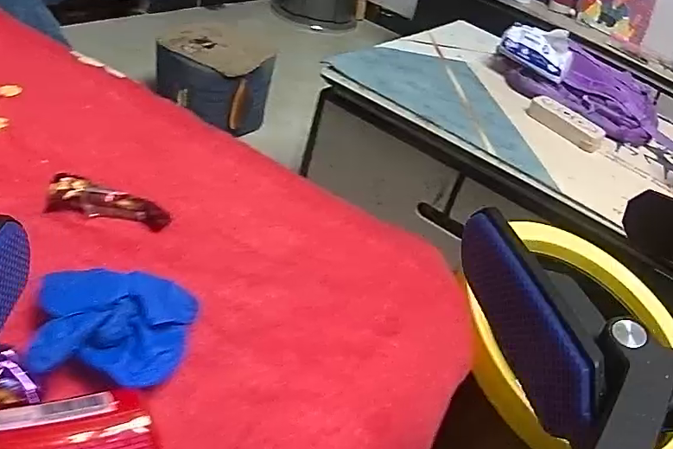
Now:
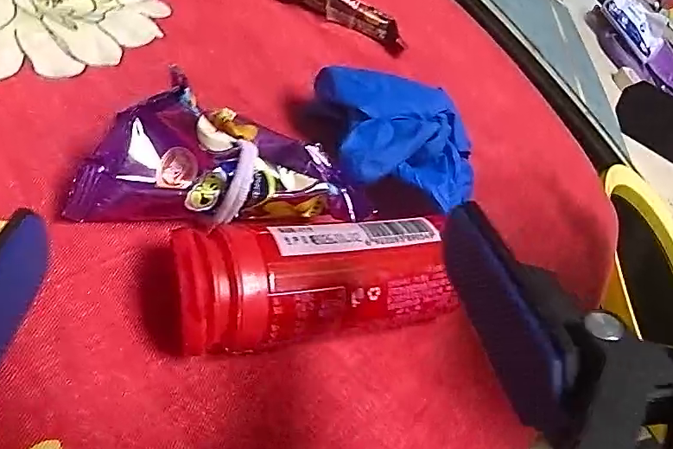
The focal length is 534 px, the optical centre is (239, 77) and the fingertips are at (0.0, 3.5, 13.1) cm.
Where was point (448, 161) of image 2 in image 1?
[135, 338]
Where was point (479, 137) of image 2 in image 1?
[239, 291]
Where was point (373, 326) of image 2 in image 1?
out of view
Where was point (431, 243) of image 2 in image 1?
[101, 414]
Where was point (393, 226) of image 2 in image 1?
[69, 404]
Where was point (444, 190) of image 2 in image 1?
[121, 367]
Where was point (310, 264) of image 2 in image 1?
out of view
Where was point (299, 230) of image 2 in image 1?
out of view
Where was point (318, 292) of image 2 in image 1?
out of view
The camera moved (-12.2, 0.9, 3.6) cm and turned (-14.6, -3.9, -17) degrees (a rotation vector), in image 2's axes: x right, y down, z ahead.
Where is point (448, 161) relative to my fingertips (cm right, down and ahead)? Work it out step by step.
In image 1: (135, 338)
Lens distortion: too large to triangulate
Depth ≈ 17.8 cm
Right of the camera ≈ 7.5 cm
Down from the camera ≈ 3.0 cm
From the fingertips = (right, down, depth) − fingertips = (7.5, 3.0, 17.8) − (0.0, 3.5, 13.1) = (7.5, -0.5, 4.7) cm
Between the fingers? no
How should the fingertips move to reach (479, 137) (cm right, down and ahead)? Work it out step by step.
In image 1: (239, 291)
Lens distortion: too large to triangulate
Depth ≈ 25.0 cm
Right of the camera ≈ 12.2 cm
Down from the camera ≈ 3.1 cm
From the fingertips = (right, down, depth) − fingertips = (12.2, 3.1, 25.0) − (0.0, 3.5, 13.1) = (12.2, -0.4, 11.9) cm
Between the fingers? no
